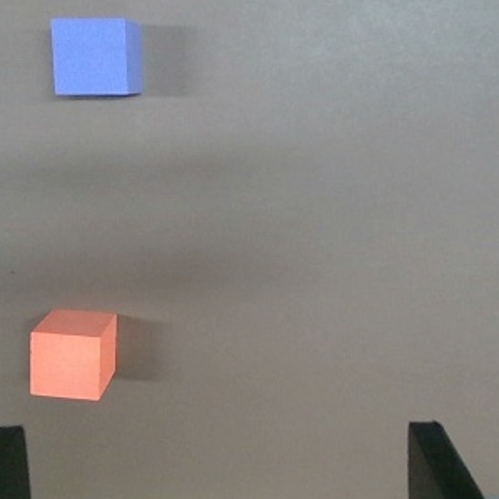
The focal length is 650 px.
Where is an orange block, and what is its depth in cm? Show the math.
Pixel: (74, 342)
Opposite edges: (69, 398), (75, 310)
Apparent size = sqrt((75 - 69)^2 + (398 - 310)^2) = 88 px
Real size ≈ 8.1 cm
Distance from the camera = focal length * real size / apparent size = 650 * 8.1 / 88 = 59.8 cm
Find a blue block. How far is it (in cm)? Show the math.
Pixel: (95, 50)
Opposite edges: (97, 19), (97, 95)
Apparent size = 95 - 19 = 76 px
Real size ≈ 6.0 cm
Distance from the camera = focal length * real size / apparent size = 650 * 6.0 / 76 = 51.3 cm
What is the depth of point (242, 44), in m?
0.566
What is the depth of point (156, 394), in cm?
63.6
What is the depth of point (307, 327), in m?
0.618
